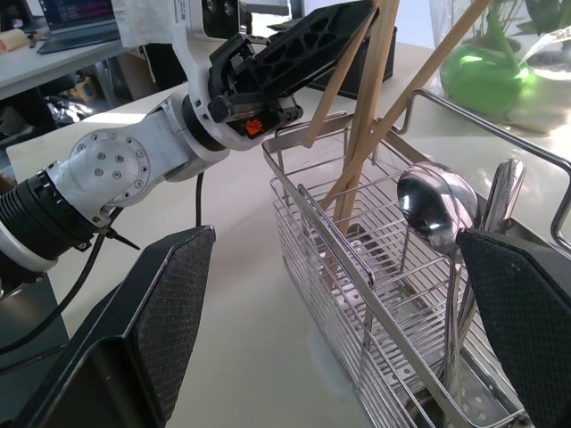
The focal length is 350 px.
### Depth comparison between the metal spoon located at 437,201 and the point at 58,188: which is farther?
point at 58,188

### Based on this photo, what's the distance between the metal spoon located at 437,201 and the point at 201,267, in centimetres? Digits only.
12.6

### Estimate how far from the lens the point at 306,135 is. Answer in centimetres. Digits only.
24.1

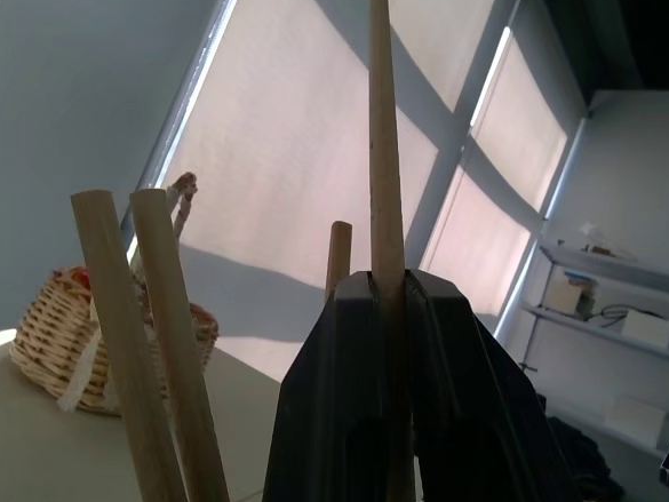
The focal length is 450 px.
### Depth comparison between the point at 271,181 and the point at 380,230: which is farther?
point at 271,181

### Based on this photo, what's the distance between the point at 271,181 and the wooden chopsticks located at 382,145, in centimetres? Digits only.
108.9

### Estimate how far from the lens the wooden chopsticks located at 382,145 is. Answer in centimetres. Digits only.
10.0

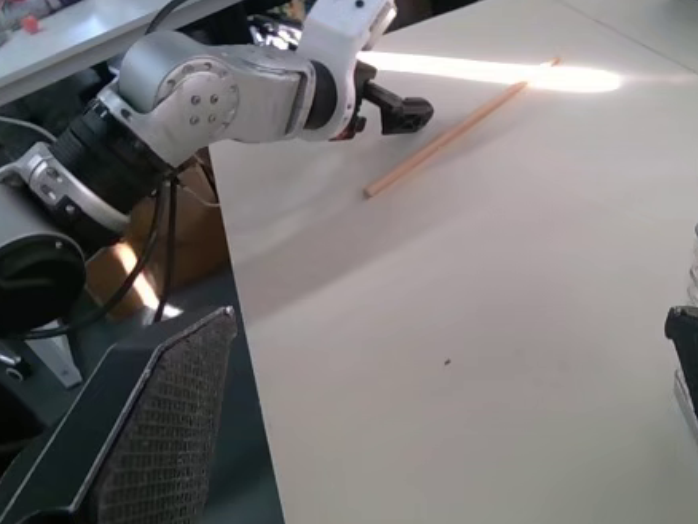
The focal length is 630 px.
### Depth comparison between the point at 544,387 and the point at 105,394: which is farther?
point at 544,387

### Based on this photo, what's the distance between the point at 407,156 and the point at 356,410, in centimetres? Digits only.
24.6

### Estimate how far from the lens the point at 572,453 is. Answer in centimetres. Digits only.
28.9

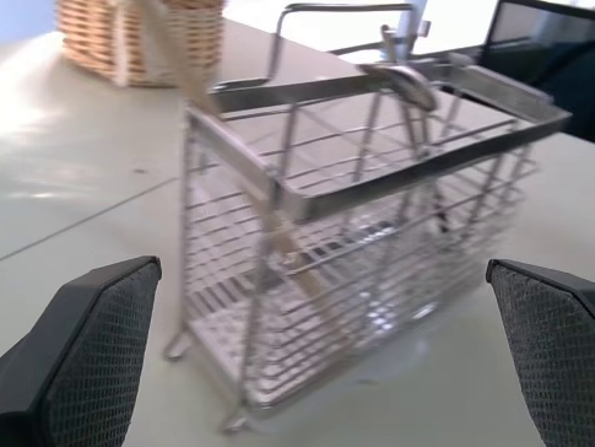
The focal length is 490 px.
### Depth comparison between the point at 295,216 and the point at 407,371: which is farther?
point at 407,371

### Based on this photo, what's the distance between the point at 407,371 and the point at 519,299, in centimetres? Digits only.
20.9

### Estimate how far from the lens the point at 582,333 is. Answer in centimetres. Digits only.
7.3

